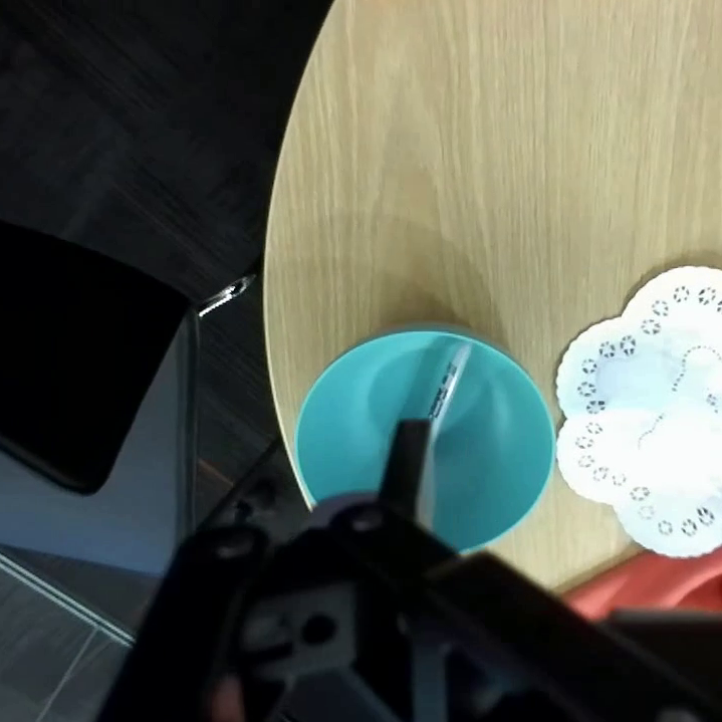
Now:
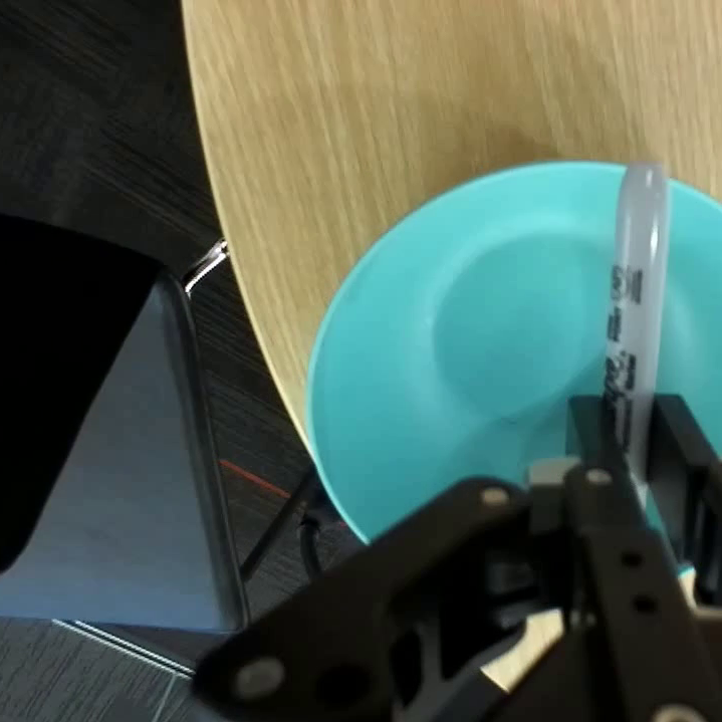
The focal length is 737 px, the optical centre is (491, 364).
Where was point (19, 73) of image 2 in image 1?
[71, 103]
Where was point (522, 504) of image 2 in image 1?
on the gripper
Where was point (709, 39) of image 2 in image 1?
[536, 271]
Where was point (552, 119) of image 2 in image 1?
[452, 295]
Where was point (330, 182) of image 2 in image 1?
[328, 306]
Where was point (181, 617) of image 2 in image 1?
[144, 555]
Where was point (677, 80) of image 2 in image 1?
[518, 287]
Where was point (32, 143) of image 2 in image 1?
[69, 157]
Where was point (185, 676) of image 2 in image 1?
[106, 627]
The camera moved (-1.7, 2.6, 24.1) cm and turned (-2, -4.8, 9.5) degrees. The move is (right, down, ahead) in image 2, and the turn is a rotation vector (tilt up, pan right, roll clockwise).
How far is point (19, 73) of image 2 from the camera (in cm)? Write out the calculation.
Match in image 1: (71, 103)
Lens distortion: small
Corrected for the turn = (71, 103) rotated by (2, 4.8, -9.5) degrees = (108, 152)
Parallax in x = 108 - 19 = 89 px
Pixels from centre = 108 - 491 = -383 px
Depth = (focal length · move right - pixels from centre · move ahead) / parallax = (737 · (-1.7) - (-383) · 24.1) / 89 = (-1252.9 - (-9230.3)) / 89 = 7977.4 / 89 = 89.6 cm
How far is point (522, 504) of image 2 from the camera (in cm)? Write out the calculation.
Match in image 1: it moves with the camera, so can't triangulate
Depth by eye ≈ 12.0 cm
